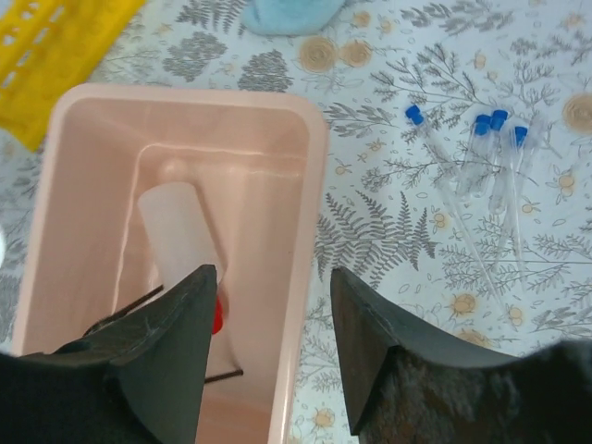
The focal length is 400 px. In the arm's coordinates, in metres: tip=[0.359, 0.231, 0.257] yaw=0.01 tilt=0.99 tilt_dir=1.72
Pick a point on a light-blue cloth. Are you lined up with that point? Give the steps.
Light-blue cloth: pixel (275, 18)
Spot straight below the gripper: (310, 271)
Error right in the image ~ -0.050 m
Error up in the image ~ 0.262 m
Image right, in the arm's axes = (cos(yaw), sin(yaw)) = (cos(0.01), sin(0.01)) = (1.000, 0.010)
Image up, in the arm's axes = (-sin(yaw), cos(yaw)) = (-0.010, 1.000)
Move = error right * image right + error up * image up = -0.050 * (1.000, 0.010) + 0.262 * (-0.010, 1.000) = (-0.053, 0.262) m
Target = tip + move = (0.359, 0.231) + (-0.053, 0.262) = (0.306, 0.493) m
Distance to move = sqrt((-0.053)**2 + 0.262**2) = 0.267 m
Lined up (within 0.02 m)? 0.267 >= 0.02, so no
